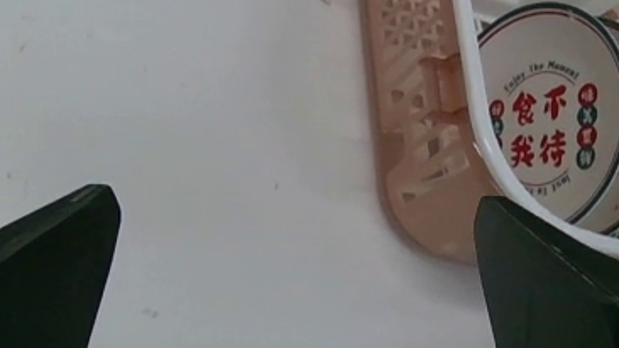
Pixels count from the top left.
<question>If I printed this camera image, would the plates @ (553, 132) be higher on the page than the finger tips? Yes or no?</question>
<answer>yes</answer>
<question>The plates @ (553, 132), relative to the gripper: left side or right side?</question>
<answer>right</answer>
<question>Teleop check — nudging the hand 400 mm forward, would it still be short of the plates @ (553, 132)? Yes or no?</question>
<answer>no</answer>
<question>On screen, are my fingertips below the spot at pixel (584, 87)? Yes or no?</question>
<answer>yes</answer>
